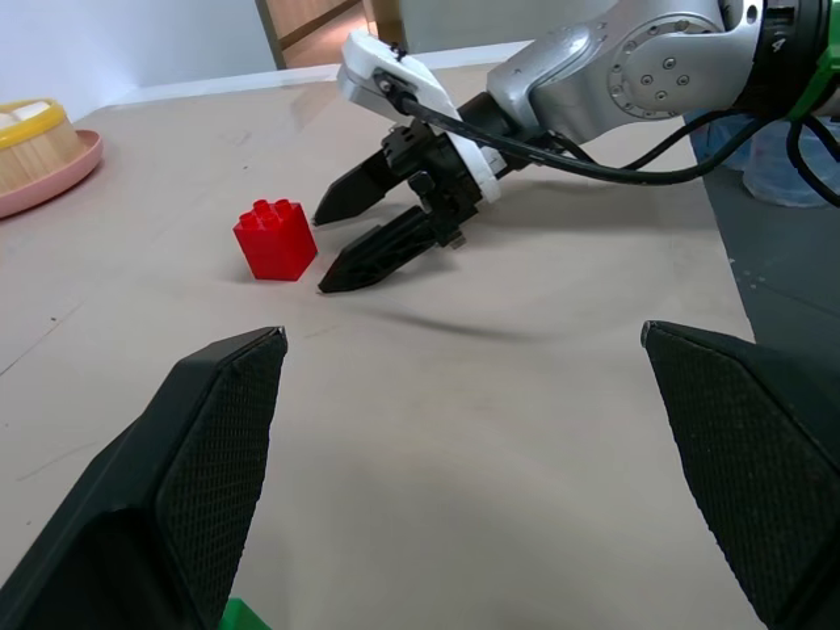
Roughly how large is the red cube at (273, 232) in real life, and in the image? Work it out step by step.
Real size ≈ 5.1 cm
Endpoints: (260, 201), (293, 279)
Size in pixels = √((293 - 260)² + (279 - 201)²) = 85 px
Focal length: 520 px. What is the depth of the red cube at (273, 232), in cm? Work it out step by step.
Depth = focal length · real size / size in pixels = 520 · 5.1 / 85 = 31.2 cm
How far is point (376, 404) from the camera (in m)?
0.236
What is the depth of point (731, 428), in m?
0.074
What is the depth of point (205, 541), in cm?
6.6
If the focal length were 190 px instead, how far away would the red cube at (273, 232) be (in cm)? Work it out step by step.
Depth = focal length · real size / size in pixels = 190 · 5.1 / 85 = 11.4 cm
